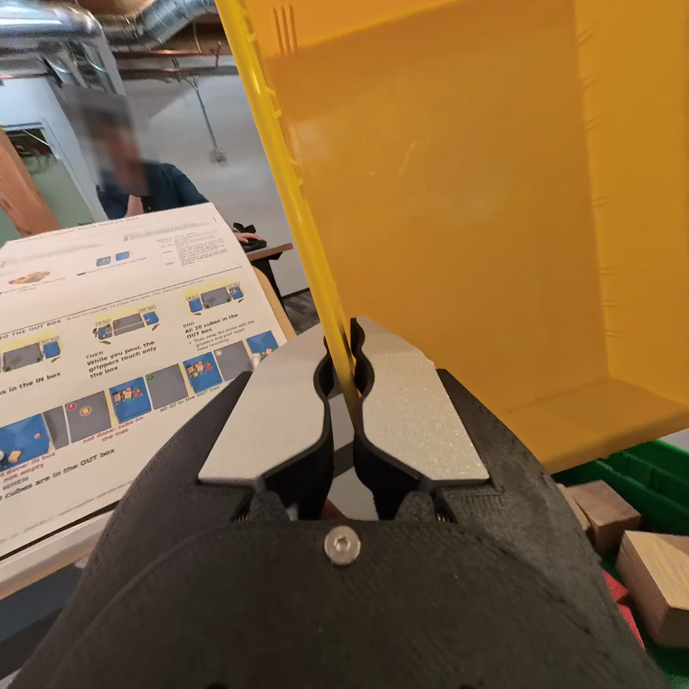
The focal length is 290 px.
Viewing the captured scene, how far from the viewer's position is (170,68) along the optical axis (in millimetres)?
3217

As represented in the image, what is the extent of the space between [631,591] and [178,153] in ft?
15.725

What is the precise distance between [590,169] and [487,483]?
0.721 feet

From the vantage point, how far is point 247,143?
12.788ft

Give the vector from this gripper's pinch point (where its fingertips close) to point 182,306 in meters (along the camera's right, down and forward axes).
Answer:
(-0.177, -0.031, 0.173)

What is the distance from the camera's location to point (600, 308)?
198mm

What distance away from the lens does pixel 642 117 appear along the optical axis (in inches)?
6.07

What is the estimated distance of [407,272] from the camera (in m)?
0.184

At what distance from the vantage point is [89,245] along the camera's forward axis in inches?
14.91

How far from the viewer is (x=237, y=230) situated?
1881mm

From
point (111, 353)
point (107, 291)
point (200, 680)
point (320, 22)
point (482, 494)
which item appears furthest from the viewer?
point (107, 291)

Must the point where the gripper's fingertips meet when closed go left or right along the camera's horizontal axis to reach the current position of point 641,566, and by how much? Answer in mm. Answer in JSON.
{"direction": "right", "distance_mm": 223}

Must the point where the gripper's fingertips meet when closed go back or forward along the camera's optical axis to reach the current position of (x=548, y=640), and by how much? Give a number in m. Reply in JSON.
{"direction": "back", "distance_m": 0.103}

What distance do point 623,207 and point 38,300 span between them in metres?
0.504

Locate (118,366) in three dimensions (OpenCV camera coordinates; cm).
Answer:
(-21.8, 2.1, 27.9)

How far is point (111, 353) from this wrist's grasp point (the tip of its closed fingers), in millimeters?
269

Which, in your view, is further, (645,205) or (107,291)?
(107,291)

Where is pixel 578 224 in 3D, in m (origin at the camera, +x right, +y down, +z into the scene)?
(0.151, -0.077, 0.186)

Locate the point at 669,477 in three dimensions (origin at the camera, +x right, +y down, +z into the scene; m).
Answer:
(0.275, 0.113, 0.245)

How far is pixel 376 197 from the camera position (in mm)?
174

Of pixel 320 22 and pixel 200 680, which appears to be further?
pixel 320 22

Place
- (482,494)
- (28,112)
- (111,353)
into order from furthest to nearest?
(28,112) > (111,353) > (482,494)

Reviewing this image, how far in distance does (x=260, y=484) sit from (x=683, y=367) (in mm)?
241

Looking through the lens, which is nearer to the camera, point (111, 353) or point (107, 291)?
point (111, 353)

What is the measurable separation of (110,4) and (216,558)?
4.500m

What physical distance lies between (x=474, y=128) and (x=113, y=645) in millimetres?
239

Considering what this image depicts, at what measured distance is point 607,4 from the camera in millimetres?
152
